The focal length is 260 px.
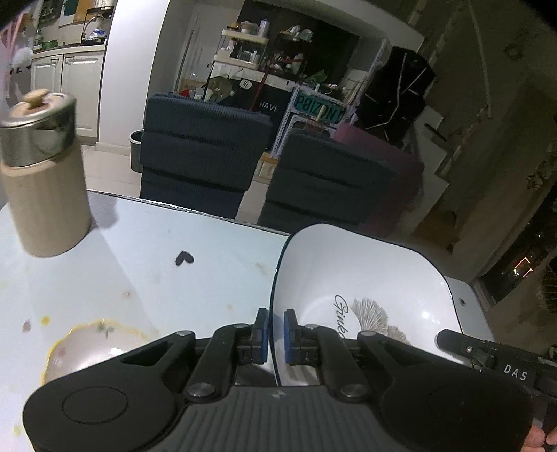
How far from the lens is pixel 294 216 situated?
882 mm

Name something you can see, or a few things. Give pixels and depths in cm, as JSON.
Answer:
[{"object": "pale glossy bench", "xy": [139, 250], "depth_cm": 35.1}, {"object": "white square plate", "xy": [366, 285], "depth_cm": 22.4}, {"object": "counter", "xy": [174, 250], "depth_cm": 37.5}]

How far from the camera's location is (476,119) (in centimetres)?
150.0

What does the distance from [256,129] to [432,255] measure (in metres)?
2.338

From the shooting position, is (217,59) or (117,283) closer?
(117,283)

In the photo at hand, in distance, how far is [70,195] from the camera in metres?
0.263

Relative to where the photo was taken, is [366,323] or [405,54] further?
[405,54]

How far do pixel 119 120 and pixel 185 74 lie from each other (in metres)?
0.681

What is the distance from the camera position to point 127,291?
0.301m

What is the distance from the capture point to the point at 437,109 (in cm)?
149.8

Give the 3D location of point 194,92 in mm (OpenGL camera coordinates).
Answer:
(-707, 1366, -1792)

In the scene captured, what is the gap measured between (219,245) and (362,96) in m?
1.641

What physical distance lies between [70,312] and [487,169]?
3204 mm

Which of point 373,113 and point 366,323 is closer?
point 366,323

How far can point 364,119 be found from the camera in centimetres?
158.2

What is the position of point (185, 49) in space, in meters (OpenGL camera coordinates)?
(-0.766, 1.687, -1.533)

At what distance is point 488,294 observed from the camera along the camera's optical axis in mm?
2010

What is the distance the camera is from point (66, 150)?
0.732 ft
